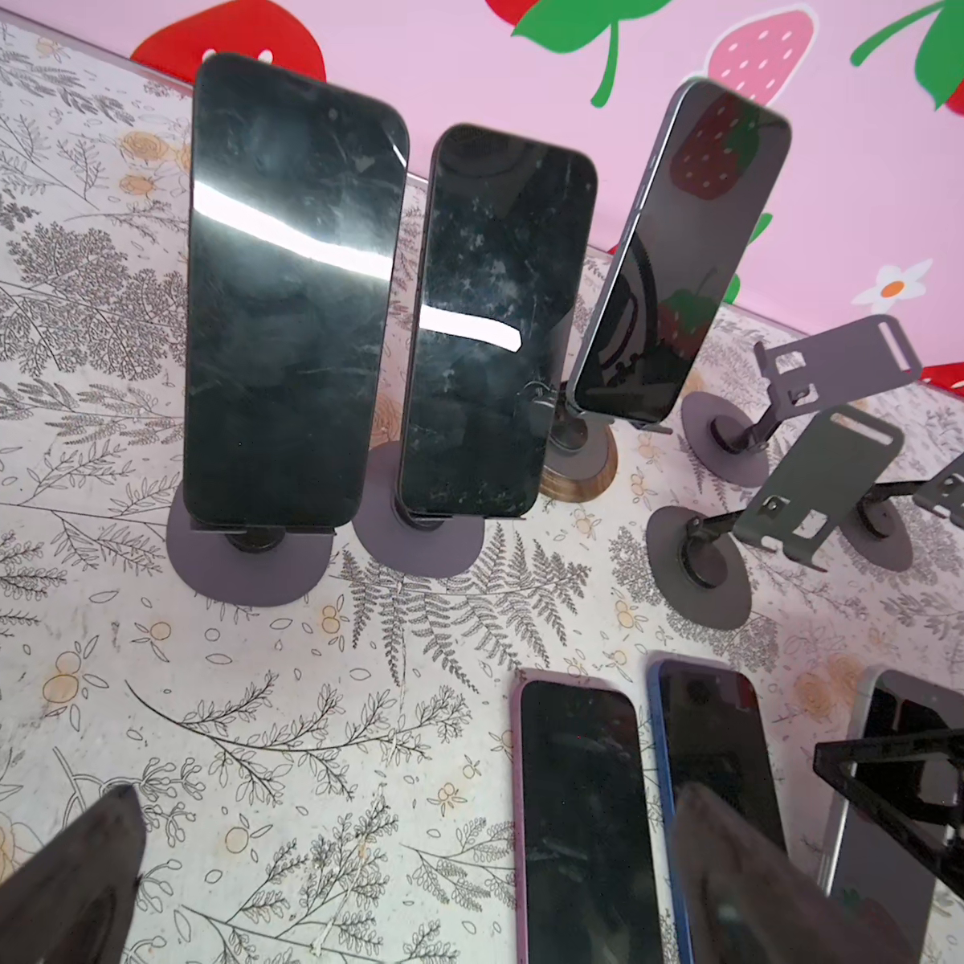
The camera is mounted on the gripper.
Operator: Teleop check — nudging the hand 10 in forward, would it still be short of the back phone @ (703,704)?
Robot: no
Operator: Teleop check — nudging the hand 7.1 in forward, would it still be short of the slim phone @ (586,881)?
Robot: no
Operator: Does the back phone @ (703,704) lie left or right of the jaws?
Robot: right
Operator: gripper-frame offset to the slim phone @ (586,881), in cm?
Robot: right: 8.4 cm, then down: 17.0 cm, then forward: 8.9 cm
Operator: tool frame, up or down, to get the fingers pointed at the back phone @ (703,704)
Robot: down
